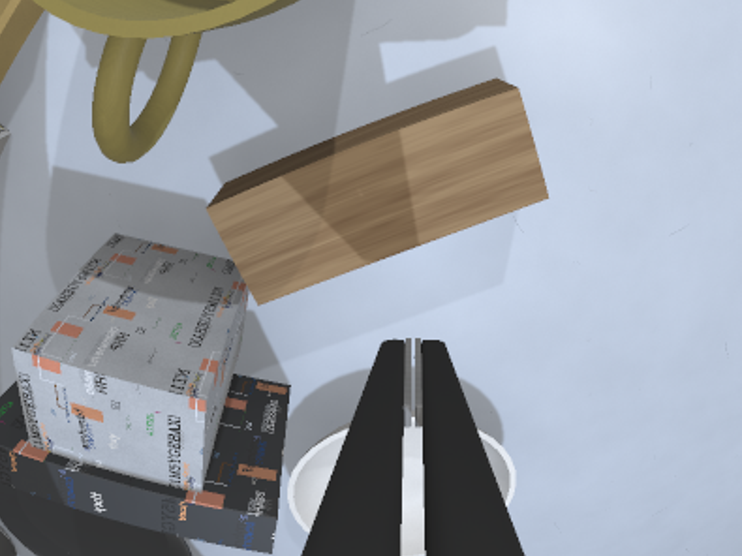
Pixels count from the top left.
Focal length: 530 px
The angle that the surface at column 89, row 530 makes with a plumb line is 90°.
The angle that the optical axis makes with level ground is 63°.
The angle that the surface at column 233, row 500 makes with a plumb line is 9°.
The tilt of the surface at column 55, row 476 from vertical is 78°.
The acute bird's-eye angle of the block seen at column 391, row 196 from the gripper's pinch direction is 20°.
